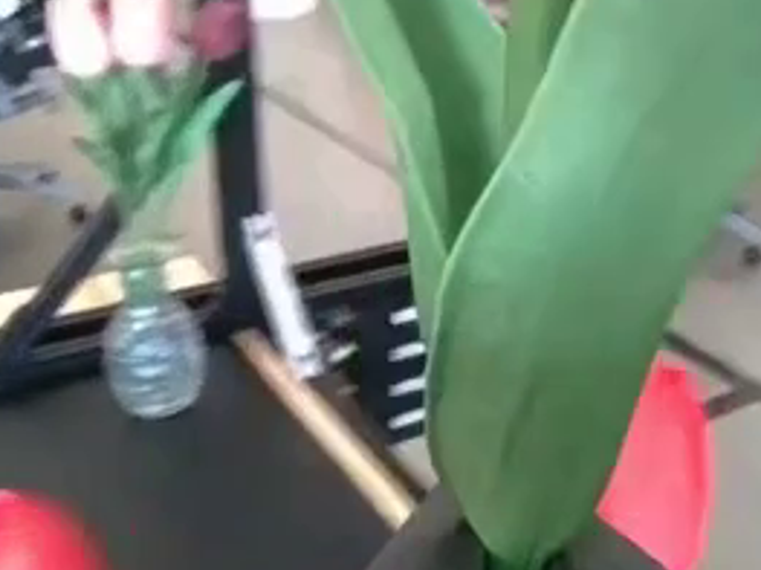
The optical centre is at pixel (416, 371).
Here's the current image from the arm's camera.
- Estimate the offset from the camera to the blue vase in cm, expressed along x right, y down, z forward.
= (-19.7, -2.9, 71.5)
